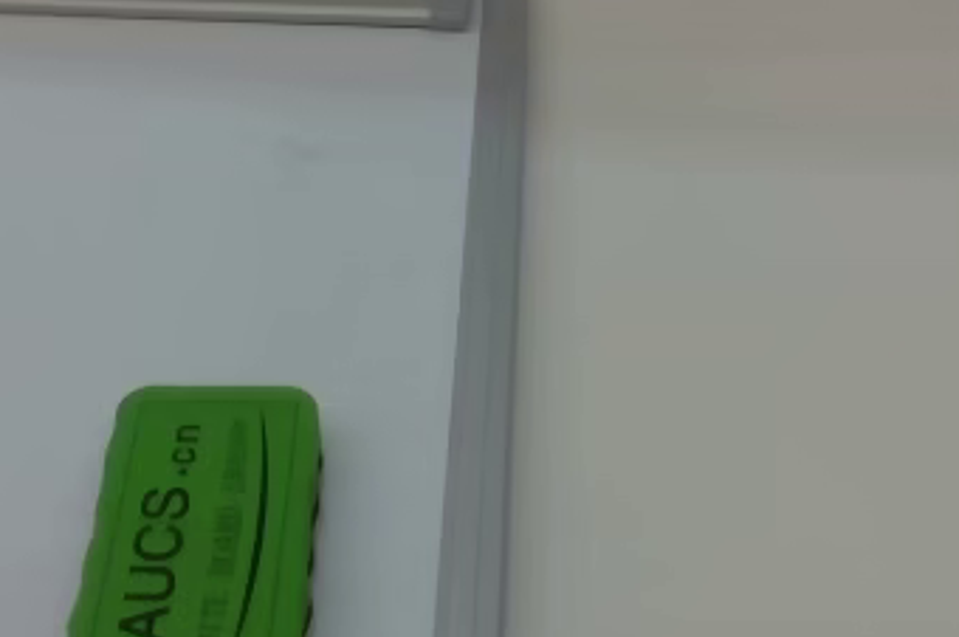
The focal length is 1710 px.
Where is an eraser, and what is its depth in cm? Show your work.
Location: (193, 570)
Edge pixels: (87, 566), (312, 580)
Apparent span = √((312 − 87)² + (580 − 566)²) = 225 px
True span ≈ 5.9 cm
Depth = focal length × true span / apparent span = 1710 × 5.9 / 225 = 44.8 cm
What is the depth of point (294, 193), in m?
0.567
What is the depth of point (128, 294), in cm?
53.7
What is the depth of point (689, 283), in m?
0.538
